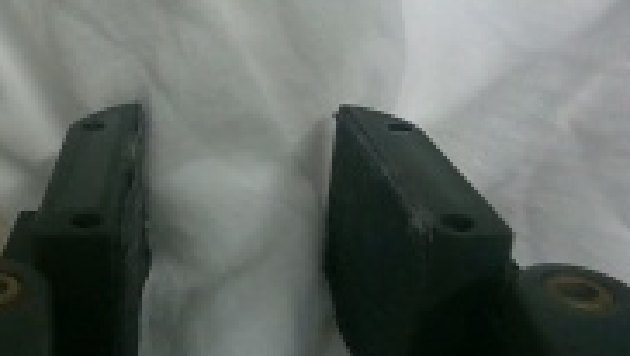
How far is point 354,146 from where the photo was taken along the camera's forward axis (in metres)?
0.09

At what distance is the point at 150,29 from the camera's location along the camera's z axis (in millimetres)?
100

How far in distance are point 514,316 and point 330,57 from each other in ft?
0.16

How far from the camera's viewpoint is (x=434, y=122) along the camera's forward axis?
0.404 feet

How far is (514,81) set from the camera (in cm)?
13.1

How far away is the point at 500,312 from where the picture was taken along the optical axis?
0.254ft

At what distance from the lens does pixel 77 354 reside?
74 millimetres

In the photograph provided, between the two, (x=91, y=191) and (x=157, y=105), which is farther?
(x=157, y=105)

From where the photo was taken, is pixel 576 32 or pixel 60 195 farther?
pixel 576 32

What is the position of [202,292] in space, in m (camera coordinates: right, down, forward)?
(-0.014, 0.014, 0.093)

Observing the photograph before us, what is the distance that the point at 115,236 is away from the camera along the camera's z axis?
7.2cm

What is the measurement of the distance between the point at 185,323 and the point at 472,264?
0.116 feet

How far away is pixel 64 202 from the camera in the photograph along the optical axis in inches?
2.98

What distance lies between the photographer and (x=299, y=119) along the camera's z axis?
4.09 inches

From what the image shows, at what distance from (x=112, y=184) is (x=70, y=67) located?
2.9cm

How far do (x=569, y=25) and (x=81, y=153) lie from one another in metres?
0.09

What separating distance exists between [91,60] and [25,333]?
5.0cm

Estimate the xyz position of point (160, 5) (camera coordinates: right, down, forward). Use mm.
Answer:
(-21, -24, 100)

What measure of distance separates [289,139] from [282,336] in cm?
2.6

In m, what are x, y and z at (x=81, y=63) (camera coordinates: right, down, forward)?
(-0.032, -0.016, 0.101)

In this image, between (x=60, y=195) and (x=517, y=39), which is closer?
(x=60, y=195)

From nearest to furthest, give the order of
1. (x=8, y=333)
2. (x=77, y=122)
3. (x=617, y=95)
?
(x=8, y=333), (x=77, y=122), (x=617, y=95)

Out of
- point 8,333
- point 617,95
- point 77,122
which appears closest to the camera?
point 8,333
